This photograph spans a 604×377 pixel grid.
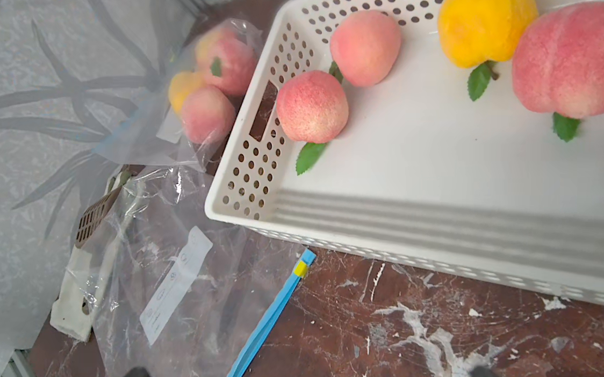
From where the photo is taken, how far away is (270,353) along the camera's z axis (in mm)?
354

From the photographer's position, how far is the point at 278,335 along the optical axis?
0.355 meters

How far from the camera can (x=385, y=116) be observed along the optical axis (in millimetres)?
376

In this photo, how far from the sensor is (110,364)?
48.8cm

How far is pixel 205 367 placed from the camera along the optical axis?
39.3cm

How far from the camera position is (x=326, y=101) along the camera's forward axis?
0.358 meters

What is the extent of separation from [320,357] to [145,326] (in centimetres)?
26.8

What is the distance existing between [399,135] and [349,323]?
173 mm

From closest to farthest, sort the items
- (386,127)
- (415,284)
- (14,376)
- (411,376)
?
(411,376) < (415,284) < (386,127) < (14,376)

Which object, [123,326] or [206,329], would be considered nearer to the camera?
[206,329]

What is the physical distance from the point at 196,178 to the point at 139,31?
40.3 cm

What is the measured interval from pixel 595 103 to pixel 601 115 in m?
0.037

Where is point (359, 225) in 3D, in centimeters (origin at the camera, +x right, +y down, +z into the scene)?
(5.5, 3.2, 34.7)

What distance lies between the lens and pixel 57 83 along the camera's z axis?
0.656m

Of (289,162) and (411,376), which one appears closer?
(411,376)

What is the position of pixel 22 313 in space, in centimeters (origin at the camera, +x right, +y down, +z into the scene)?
(-50.2, 20.8, 66.5)

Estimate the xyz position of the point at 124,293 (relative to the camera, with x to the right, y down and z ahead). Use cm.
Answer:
(-25.5, 14.0, 53.0)

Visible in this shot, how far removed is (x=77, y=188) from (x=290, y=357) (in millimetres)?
576

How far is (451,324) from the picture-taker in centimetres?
27.2

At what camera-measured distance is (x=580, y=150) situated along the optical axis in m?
0.261

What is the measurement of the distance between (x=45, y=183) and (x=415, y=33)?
2.194 ft

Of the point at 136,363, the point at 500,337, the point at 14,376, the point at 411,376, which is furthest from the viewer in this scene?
the point at 14,376

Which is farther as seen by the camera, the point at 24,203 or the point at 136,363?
the point at 24,203
